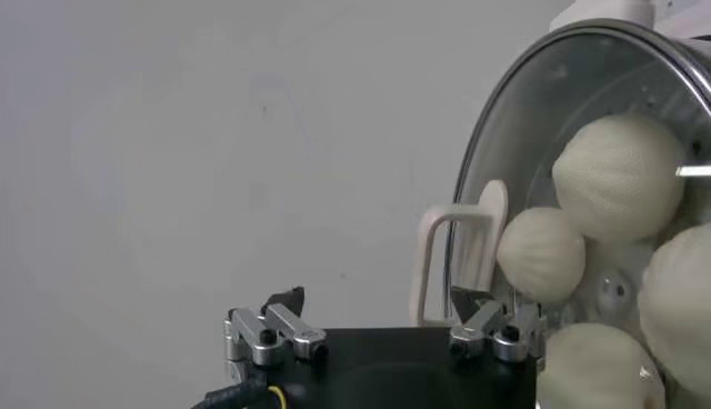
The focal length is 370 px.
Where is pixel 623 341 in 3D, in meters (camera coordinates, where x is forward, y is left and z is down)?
(0.212, -0.155, 0.078)

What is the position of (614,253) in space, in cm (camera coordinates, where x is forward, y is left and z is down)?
(24.4, -17.3, 3.1)

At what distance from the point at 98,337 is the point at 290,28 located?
1.696 feet

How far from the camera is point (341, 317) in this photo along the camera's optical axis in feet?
1.746

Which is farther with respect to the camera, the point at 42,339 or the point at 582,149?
the point at 42,339

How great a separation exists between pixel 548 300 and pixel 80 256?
1.930ft

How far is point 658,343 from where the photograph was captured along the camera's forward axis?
161 millimetres

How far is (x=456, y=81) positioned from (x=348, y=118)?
163 millimetres

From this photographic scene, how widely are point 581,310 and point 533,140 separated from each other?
14.1 centimetres

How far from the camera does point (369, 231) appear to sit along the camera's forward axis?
20.76 inches

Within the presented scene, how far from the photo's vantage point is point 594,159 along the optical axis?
0.718 feet

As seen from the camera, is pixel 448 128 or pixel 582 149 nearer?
pixel 582 149

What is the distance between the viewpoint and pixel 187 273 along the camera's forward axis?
51.9 centimetres

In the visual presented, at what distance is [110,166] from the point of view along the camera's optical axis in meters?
0.507

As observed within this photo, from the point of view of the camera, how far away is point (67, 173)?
50.4cm

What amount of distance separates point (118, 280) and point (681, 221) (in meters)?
0.617

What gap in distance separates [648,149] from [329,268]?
40.1 cm

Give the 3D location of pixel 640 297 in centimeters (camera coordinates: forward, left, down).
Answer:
(17.5, -13.6, 4.3)

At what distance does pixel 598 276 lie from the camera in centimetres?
25.7

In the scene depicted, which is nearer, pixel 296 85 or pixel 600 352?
pixel 600 352

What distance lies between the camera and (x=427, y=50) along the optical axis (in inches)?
20.32
